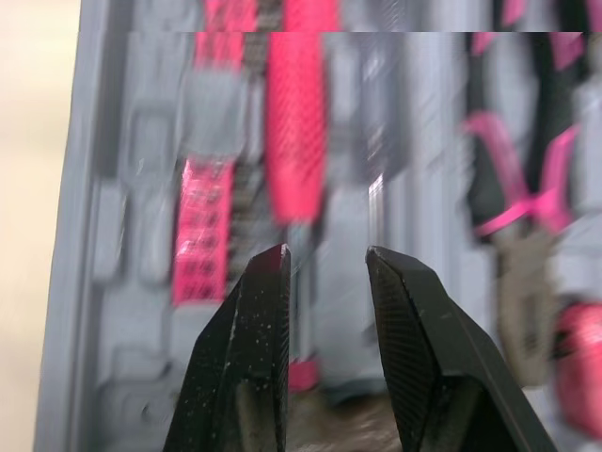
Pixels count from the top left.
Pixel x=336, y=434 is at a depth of 11.6 centimeters.
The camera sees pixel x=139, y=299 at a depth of 11.4 centimeters.
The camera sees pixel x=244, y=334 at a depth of 6.3 centimeters.
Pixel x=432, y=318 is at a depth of 6.4 centimeters.
